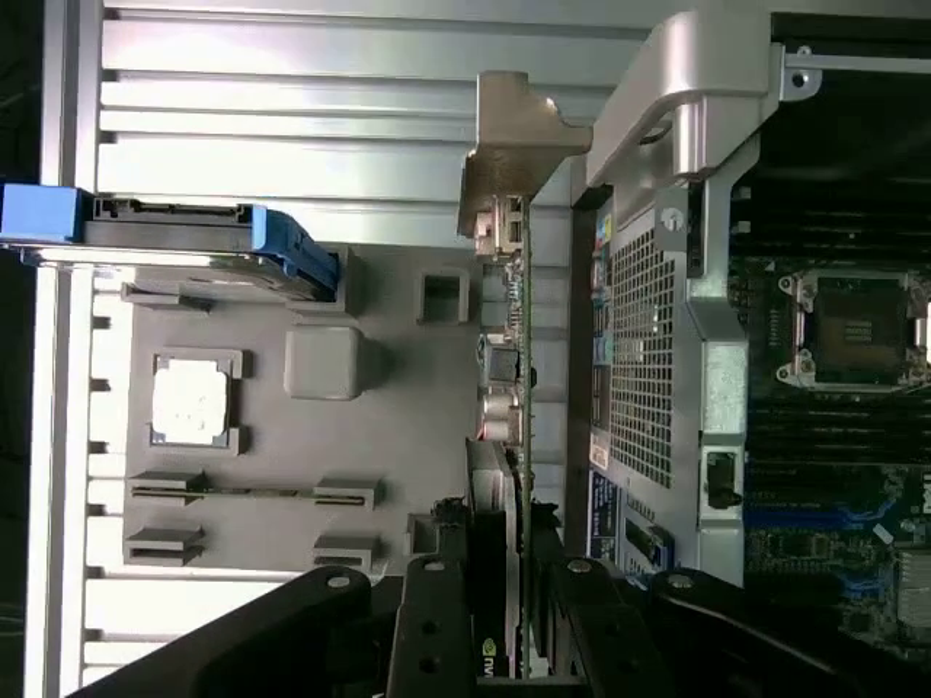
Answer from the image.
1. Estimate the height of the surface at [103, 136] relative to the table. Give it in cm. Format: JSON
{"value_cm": 0.0}
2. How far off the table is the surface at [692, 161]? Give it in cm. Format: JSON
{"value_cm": 15.1}
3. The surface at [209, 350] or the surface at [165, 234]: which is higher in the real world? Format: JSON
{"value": "surface at [165, 234]"}
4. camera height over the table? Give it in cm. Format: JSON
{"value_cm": 36.2}
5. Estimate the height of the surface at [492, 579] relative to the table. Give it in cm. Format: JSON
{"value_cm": 22.7}
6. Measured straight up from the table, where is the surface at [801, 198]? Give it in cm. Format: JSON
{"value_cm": 0.0}
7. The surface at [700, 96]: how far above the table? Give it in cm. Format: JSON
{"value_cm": 15.6}
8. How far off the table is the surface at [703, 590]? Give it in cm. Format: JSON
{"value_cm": 26.0}
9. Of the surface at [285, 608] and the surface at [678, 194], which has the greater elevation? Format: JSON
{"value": "surface at [285, 608]"}
